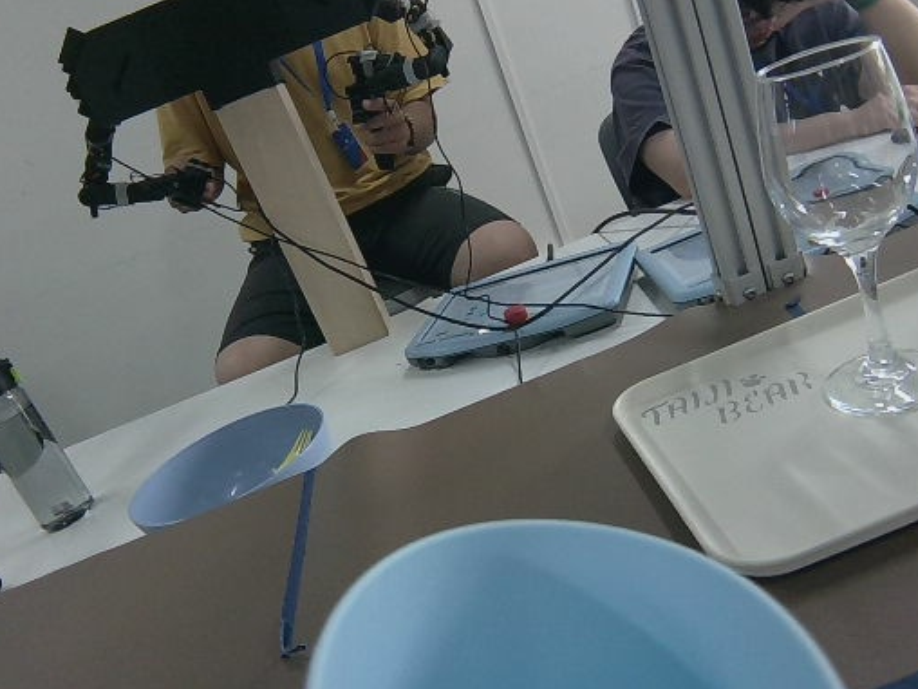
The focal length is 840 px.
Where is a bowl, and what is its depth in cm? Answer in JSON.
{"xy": [235, 462], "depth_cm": 86.6}
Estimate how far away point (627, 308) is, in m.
1.016
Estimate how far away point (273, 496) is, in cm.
67.5
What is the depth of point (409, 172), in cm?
165.5
